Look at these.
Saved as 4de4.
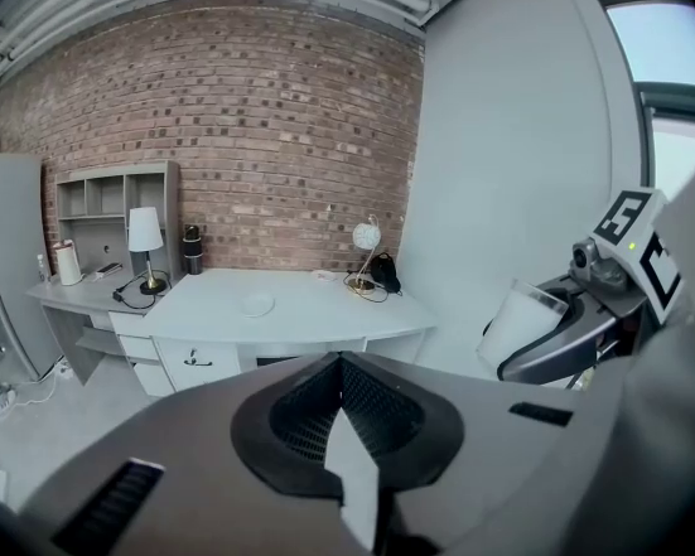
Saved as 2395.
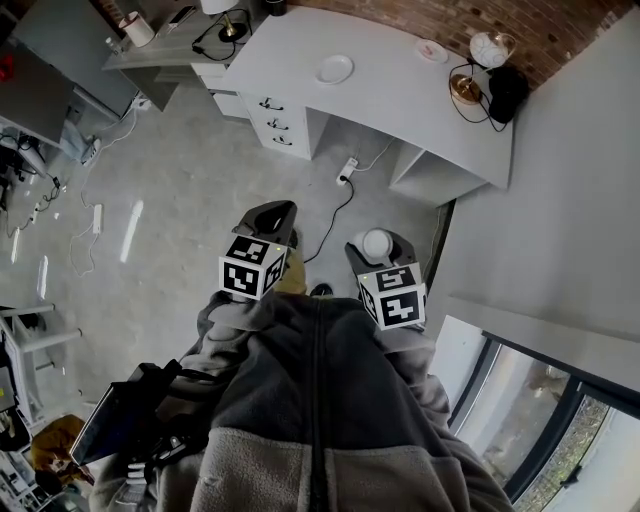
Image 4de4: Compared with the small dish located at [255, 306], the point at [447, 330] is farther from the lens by 17.1 cm.
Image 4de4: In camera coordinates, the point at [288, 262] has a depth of 109.2 cm.
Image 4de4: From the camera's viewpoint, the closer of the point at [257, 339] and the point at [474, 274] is the point at [257, 339].
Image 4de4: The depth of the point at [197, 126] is 63.4 cm.
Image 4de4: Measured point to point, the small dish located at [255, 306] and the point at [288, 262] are 44.5 cm apart.
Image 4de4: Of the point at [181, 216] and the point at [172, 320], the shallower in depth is the point at [172, 320].
